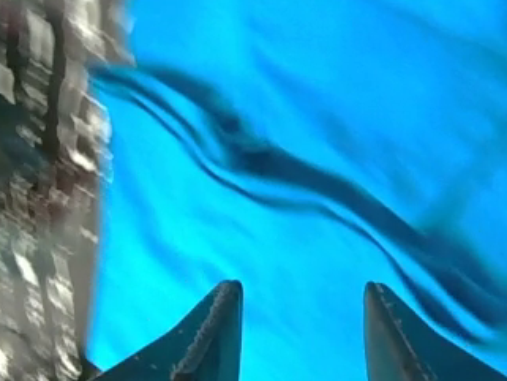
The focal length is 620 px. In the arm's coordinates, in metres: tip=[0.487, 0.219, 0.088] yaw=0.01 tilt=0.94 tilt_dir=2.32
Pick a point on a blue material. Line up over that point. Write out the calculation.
Blue material: pixel (398, 45)
Spot straight below the gripper: (436, 240)
Gap right in the picture ≈ -0.011 m
Gap up in the picture ≈ 0.059 m
Picture right, in the arm's axes = (cos(yaw), sin(yaw)) = (cos(0.01), sin(0.01)) = (1.000, 0.010)
Picture up, in the arm's axes = (-sin(yaw), cos(yaw)) = (-0.010, 1.000)
Move = gap right × picture right + gap up × picture up = -0.011 × (1.000, 0.010) + 0.059 × (-0.010, 1.000) = (-0.012, 0.059) m
Target = tip + move = (0.487, 0.219) + (-0.012, 0.059) = (0.475, 0.278) m
Distance to move = √((-0.012)² + 0.059²) = 0.060 m
Lined up to begin with (within 0.02 m)? 0.060 ≥ 0.02, so no
